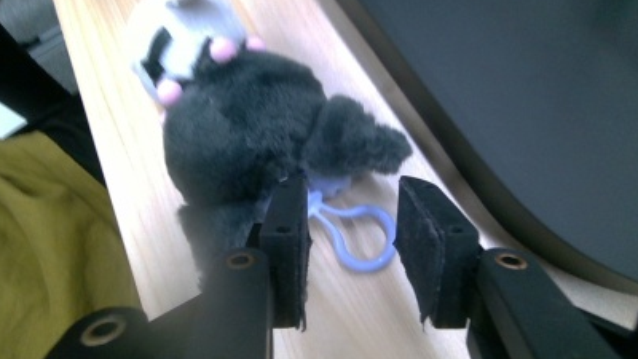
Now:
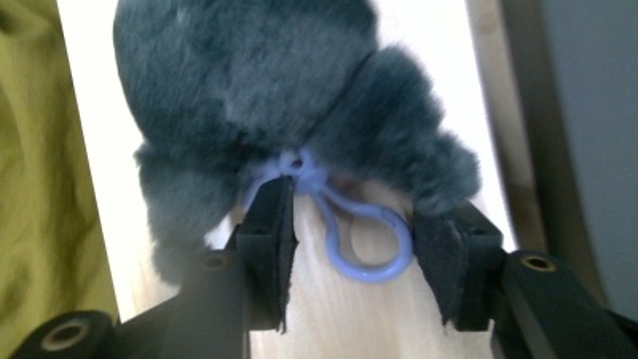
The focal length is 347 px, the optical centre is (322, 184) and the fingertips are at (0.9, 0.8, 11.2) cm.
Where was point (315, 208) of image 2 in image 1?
[316, 226]
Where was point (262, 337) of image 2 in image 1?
[283, 335]
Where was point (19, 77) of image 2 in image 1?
[47, 226]
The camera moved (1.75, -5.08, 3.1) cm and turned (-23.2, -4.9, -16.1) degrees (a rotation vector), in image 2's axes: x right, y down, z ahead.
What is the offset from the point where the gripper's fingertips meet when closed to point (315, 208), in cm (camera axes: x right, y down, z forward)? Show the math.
Same point in image 1: (316, 226)
Lens distortion: small
Corrected for the turn = (316, 226) rotated by (23.2, 4.9, 16.1) degrees = (355, 85)
Shift in y = 85 - 208 = -123 px
Pixels from centre = 85 - 184 = -99 px
Depth = (focal length × move down - pixels from centre × move ahead) / shift = (347 × (-5.08) - (-99) × 3.1) / (-123) = (-1762.76 - (-306.9)) / (-123) = -1455.86 / (-123) = 11.8 cm
Right of the camera = (x - centre x) × depth / focal length = (315 - 322) × 11.8 / 347 = -0.2 cm
Down from the camera = (y - centre y) × depth / focal length = (208 - 184) × 11.8 / 347 = 0.8 cm
Offset = (right, down, depth) - fingertips = (-0.2, 0.8, 11.8) - (0.9, 0.8, 11.2) = (-1.1, 0.0, 0.6) cm
Between the fingers? maybe
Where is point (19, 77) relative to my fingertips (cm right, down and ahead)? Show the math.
Same point in image 1: (47, 226)
Lens distortion: small
Corrected for the turn = (47, 226) rotated by (23.2, 4.9, 16.1) degrees = (92, 9)
Shift in x = 92 - 19 = 73 px
Pixels from centre = 92 - 322 = -230 px
Depth = (focal length × move right - pixels from centre × move ahead) / shift = (347 × 1.75 - (-230) × 3.1) / 73 = (607.25 - (-713)) / 73 = 1320.25 / 73 = 18.1 cm
Right of the camera = (x - centre x) × depth / focal length = (19 - 322) × 18.1 / 347 = -15.8 cm
Down from the camera = (y - centre y) × depth / focal length = (77 - 184) × 18.1 / 347 = -5.6 cm
Offset = (right, down, depth) - fingertips = (-15.8, -5.6, 18.1) - (0.9, 0.8, 11.2) = (-16.7, -6.4, 6.9) cm
Between the fingers? no
